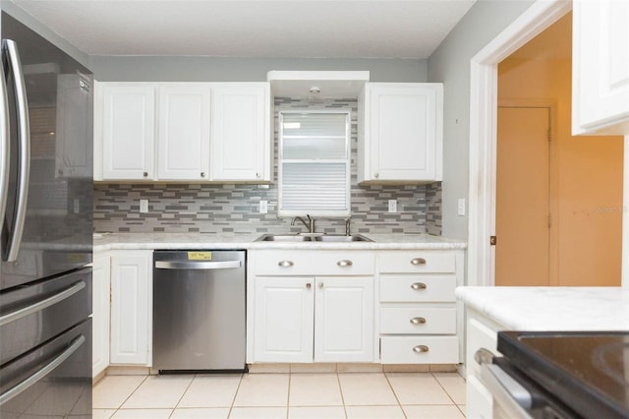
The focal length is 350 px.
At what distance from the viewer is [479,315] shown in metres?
1.02

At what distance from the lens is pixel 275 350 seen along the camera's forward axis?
231 centimetres

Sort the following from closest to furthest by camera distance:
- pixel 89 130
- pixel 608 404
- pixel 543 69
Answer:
pixel 608 404
pixel 89 130
pixel 543 69

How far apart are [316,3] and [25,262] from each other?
206 centimetres

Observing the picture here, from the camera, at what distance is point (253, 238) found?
2629 millimetres

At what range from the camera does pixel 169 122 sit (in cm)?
268

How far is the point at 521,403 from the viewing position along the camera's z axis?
2.03ft

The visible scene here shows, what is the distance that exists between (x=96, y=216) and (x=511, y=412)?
322cm

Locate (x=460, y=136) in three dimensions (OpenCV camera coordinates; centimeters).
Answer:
(99, -50, 240)

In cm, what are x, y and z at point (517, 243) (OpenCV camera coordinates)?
(169, 28, 295)

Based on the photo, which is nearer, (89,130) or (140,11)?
(89,130)

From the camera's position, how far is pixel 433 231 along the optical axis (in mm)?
2875

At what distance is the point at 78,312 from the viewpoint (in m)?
1.55

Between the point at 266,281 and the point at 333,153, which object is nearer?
the point at 266,281

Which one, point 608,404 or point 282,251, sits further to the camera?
point 282,251

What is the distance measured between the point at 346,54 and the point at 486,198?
1649mm

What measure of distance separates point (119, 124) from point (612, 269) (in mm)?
4139

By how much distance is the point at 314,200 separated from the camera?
10.2 feet

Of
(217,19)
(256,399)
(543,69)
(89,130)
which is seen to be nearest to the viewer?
(89,130)

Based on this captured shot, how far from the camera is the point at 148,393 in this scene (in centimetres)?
211

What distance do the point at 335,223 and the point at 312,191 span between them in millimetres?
352

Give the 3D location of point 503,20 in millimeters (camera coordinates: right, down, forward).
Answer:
(1020, -1020, 1909)

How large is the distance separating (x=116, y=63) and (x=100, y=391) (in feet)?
8.24
